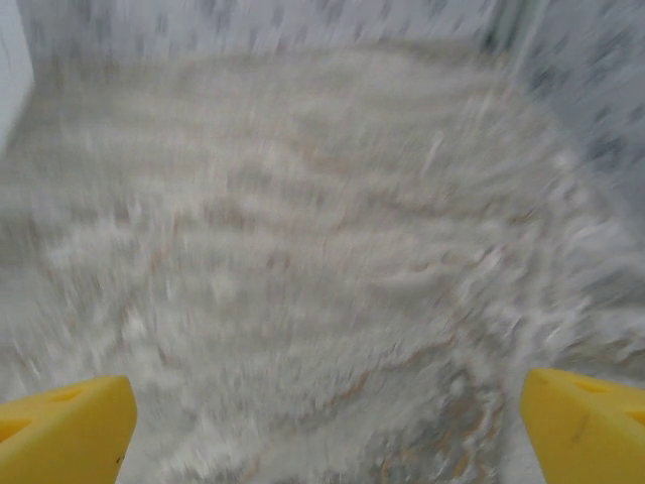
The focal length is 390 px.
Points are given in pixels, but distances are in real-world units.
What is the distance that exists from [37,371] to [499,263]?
263 millimetres

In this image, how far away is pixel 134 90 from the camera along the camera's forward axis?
1.145ft

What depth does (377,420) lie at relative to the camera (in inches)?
7.35

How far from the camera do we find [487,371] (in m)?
0.202

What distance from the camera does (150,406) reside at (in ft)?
0.619

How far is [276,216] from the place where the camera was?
0.263 meters

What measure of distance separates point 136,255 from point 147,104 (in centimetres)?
16.3

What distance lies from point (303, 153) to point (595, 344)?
0.729 ft

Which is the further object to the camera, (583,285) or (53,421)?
(583,285)

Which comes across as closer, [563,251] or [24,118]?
[563,251]

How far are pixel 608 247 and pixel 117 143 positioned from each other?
35.8 cm

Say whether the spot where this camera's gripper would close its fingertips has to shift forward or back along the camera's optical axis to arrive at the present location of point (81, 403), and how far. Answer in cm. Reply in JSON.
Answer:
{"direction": "back", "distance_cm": 1.7}

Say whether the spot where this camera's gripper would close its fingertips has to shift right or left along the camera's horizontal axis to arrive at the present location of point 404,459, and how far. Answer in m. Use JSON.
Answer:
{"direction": "right", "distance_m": 0.035}

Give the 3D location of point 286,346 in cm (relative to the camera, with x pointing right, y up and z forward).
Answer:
(-2.0, -5.5, 20.9)

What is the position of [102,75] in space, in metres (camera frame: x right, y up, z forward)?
(-0.206, 0.156, 0.362)

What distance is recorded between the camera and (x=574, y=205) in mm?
273

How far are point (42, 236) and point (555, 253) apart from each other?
32.7 centimetres

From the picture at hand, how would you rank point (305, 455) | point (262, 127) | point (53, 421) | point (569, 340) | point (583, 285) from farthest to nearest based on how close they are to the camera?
point (262, 127)
point (583, 285)
point (569, 340)
point (305, 455)
point (53, 421)

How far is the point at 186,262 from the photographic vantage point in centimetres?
23.9

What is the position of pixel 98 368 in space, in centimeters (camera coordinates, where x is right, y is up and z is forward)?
(-11.5, -6.4, 19.9)

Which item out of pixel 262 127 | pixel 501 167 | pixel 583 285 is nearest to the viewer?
pixel 583 285

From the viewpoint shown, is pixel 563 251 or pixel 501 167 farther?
pixel 501 167

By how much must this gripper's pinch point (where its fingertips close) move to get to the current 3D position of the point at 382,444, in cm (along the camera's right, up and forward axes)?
(2.6, -5.8, 8.7)

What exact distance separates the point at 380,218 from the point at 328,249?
4.4 centimetres

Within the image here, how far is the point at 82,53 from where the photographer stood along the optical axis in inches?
15.23

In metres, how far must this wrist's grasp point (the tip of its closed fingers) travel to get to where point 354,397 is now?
0.109

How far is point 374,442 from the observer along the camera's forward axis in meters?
0.181
